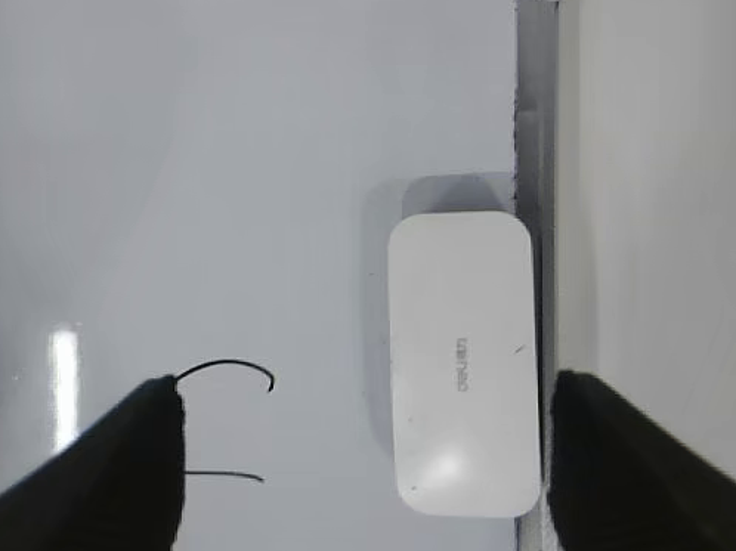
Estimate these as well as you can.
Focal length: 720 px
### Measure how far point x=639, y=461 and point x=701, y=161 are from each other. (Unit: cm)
The distance is about 26.5 cm.

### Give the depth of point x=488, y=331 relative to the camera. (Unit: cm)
About 30.9 cm from the camera.

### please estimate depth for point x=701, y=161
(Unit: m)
Close to 0.319 m.

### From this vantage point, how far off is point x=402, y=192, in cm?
Maybe 33.6 cm.

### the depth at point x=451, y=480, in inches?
Estimated at 12.4 in.

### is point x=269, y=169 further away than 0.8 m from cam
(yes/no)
No.

